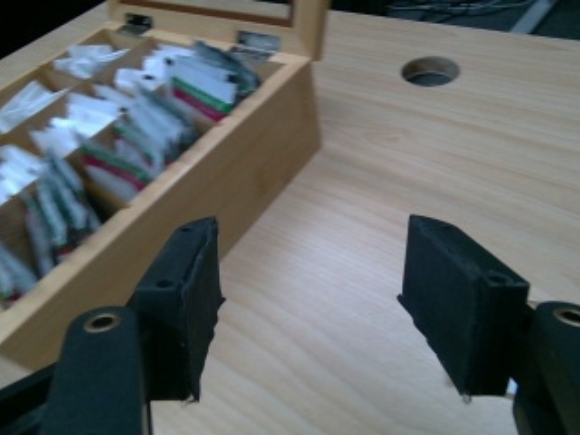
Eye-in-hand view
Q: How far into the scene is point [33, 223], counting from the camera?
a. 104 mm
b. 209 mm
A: b
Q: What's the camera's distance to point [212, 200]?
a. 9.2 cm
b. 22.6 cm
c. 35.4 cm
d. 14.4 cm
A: b
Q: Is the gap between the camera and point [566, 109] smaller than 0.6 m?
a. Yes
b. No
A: a
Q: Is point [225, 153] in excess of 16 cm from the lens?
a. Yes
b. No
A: a
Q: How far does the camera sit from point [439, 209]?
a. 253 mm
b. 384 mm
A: a
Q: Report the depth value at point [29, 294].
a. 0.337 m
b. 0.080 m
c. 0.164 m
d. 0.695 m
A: c
